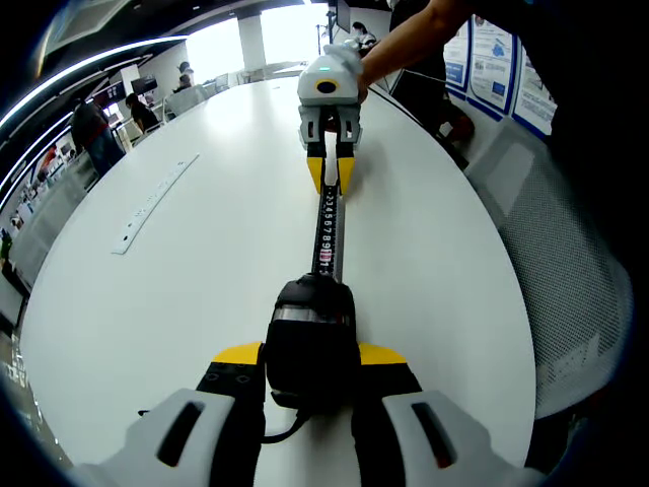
The surface at column 424, row 192 and the surface at column 280, row 109 sit about 59.2 cm from each other.
Along the camera's viewing axis, the surface at column 313, row 250 is 23.0 cm out.
Of the surface at column 201, row 112 and the surface at column 424, row 192, the more remote from the camera is the surface at column 201, row 112.
Between the surface at column 304, row 242 and the surface at column 280, row 109, the one that lies farther from the camera is the surface at column 280, row 109.
